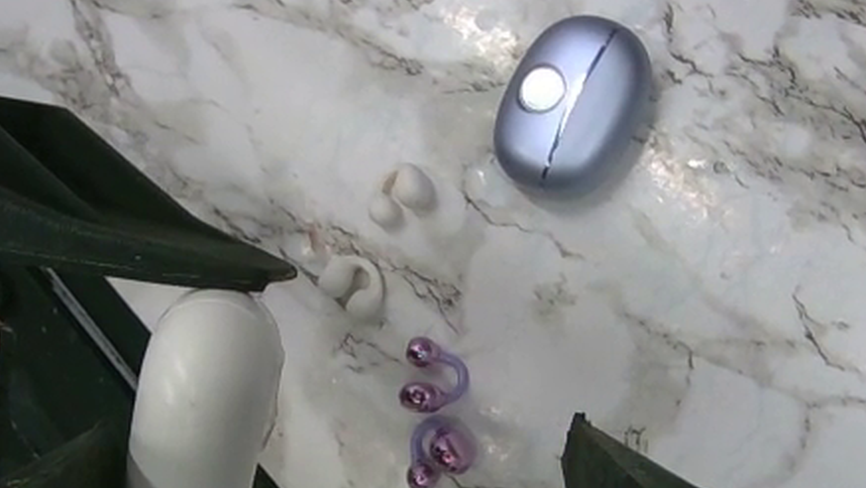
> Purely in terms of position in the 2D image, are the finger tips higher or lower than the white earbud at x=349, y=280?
In the 2D image, the finger tips appear lower than the white earbud at x=349, y=280.
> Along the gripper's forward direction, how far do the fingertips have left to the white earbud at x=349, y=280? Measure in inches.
Roughly 5.9 inches ahead of the tips.
